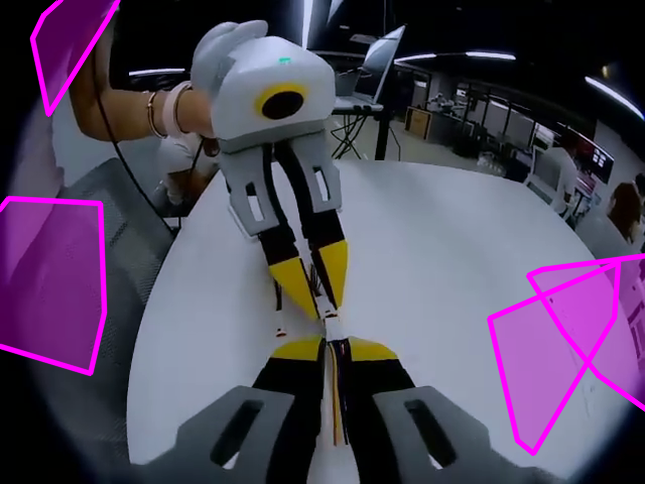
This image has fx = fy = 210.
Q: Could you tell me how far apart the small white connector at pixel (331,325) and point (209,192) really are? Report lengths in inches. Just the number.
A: 15.3
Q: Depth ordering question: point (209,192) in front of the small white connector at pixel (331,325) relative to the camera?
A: nope
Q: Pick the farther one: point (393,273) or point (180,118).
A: point (393,273)
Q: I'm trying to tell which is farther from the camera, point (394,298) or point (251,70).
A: point (394,298)
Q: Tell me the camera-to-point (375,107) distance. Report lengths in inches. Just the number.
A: 16.5
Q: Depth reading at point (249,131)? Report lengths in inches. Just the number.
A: 4.1
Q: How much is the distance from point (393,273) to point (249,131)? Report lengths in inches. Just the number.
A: 8.3
